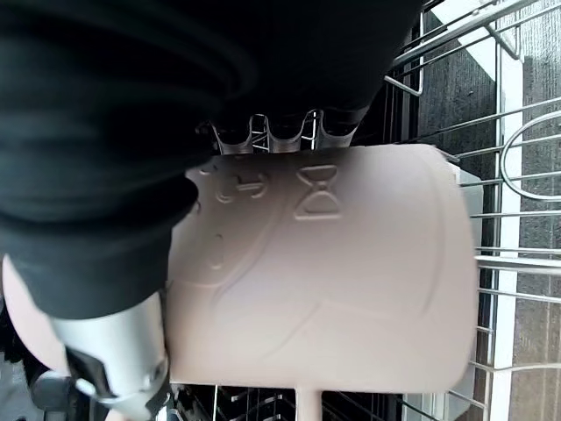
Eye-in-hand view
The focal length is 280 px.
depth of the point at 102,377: 7.1 cm
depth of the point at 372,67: 7.1 cm
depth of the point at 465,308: 7.6 cm
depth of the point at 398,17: 5.6 cm
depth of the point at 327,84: 7.6 cm
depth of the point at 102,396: 7.2 cm
